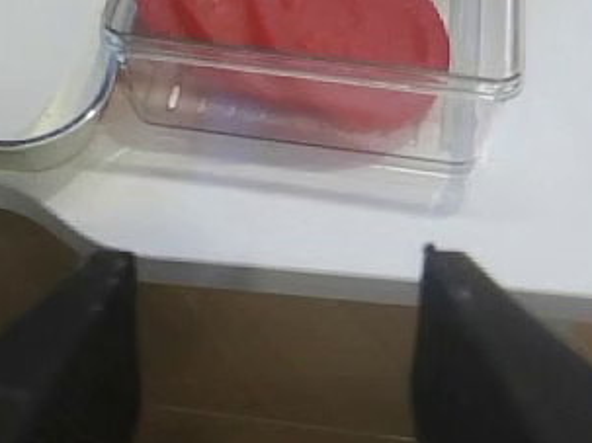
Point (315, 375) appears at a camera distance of 120.0 cm.
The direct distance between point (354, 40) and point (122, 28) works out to 8.0 cm.
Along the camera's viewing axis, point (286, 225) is 31.7 cm out.
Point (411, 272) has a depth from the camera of 30.9 cm.
